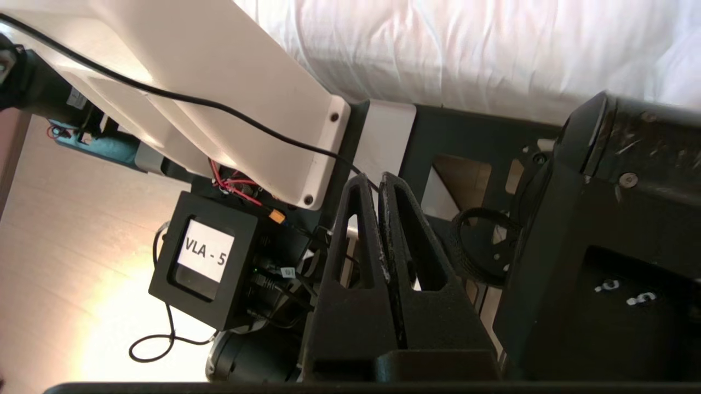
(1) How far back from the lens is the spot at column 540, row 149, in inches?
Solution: about 12.3in
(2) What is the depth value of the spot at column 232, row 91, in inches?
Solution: about 11.6in
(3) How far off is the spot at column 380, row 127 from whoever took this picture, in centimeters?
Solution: about 37.1cm
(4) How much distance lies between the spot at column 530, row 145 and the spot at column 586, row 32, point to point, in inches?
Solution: about 6.9in
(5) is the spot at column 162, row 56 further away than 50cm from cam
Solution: no
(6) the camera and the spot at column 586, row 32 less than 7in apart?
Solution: no
